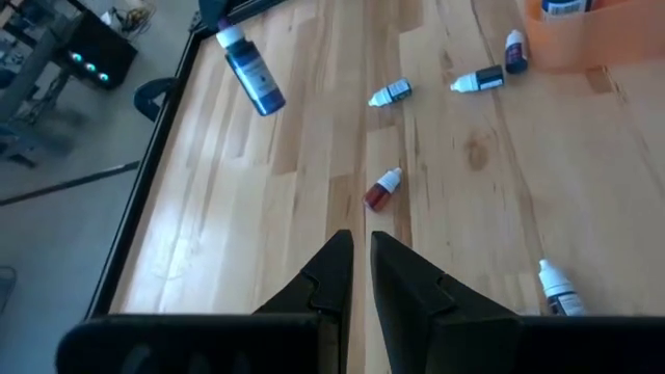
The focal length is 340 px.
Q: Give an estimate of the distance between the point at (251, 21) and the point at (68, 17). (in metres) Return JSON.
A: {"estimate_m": 3.336}
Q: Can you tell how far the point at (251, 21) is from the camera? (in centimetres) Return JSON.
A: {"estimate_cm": 62.1}
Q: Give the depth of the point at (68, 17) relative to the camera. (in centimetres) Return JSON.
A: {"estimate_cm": 287.9}
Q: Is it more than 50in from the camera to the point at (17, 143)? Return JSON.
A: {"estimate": true}
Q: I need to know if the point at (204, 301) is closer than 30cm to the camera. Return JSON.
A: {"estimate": false}
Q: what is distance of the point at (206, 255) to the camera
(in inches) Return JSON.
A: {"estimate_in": 15.8}
